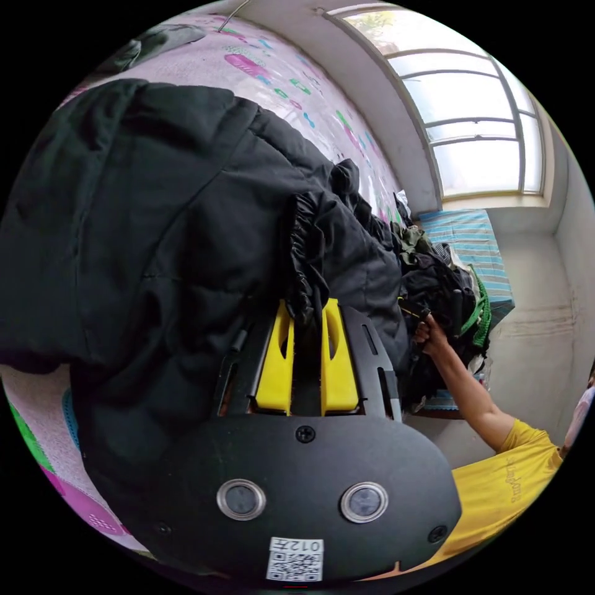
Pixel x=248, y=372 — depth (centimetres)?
7.1 cm.
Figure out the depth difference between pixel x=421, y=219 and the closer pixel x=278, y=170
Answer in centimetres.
177.4 cm.
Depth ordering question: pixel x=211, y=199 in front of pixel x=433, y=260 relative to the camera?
Yes.
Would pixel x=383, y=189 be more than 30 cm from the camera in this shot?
Yes.
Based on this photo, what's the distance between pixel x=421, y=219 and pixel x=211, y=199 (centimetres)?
277.3 cm.
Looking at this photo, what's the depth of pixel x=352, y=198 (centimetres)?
34.0 cm.
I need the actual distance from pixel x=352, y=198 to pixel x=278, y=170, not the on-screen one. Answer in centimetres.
24.3 cm.
